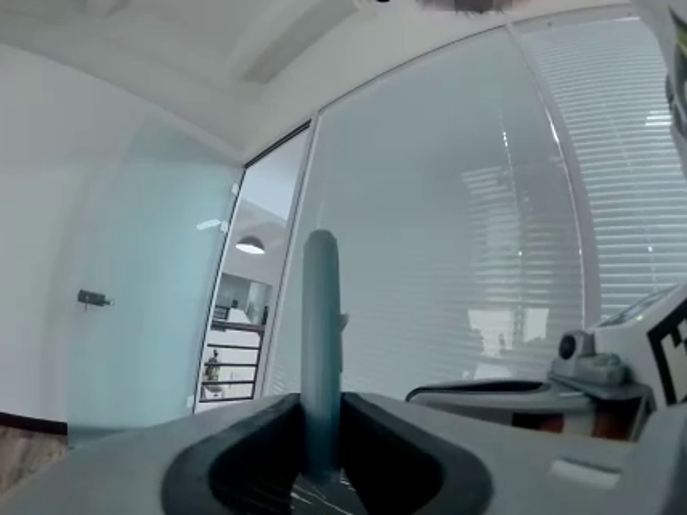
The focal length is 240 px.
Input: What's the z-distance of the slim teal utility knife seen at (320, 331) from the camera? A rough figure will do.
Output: The distance from the camera to the slim teal utility knife seen at (320, 331) is 11 centimeters.
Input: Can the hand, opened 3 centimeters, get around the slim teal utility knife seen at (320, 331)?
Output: Yep
